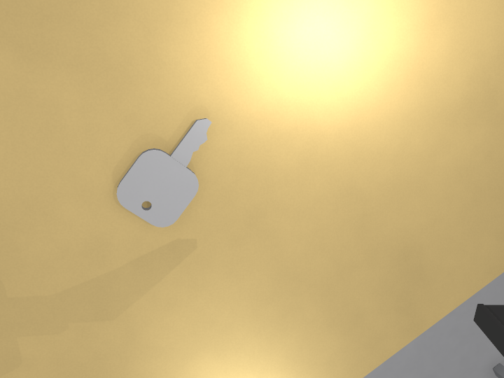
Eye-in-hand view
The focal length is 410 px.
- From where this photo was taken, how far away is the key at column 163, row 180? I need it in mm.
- about 169 mm
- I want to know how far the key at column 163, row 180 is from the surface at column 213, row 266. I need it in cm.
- about 4.7 cm
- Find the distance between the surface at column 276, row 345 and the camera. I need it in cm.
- about 20.8 cm
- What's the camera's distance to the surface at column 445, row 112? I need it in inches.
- about 7.9 in
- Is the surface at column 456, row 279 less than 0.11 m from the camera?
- no
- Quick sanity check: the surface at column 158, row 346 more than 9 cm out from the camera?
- yes
